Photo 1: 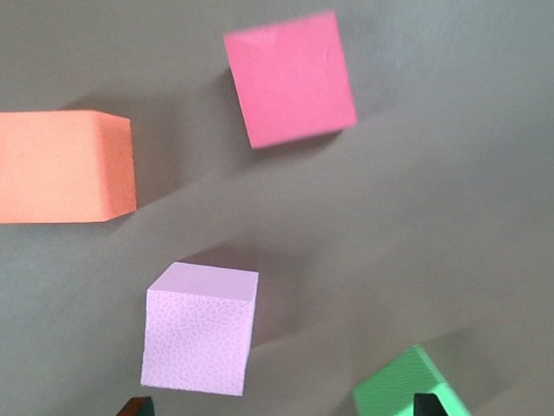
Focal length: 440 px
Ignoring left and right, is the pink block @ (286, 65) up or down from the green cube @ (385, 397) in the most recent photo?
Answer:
Up
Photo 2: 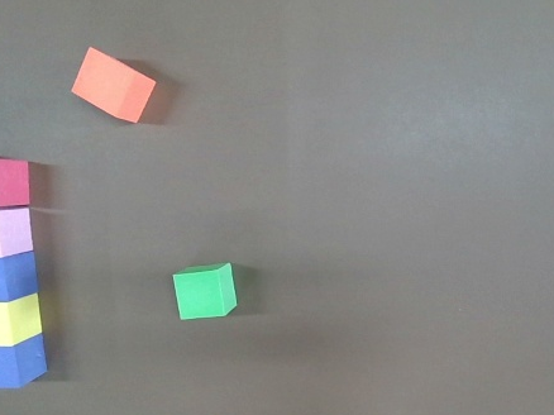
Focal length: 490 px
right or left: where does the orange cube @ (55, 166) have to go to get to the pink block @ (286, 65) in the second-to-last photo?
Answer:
Right
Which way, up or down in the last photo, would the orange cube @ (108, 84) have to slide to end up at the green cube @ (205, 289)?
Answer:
Down
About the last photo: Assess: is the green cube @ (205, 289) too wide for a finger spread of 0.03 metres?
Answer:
Yes
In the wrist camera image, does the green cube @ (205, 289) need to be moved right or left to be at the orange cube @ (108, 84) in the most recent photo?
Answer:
Left
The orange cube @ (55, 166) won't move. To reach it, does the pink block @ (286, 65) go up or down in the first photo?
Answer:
Down
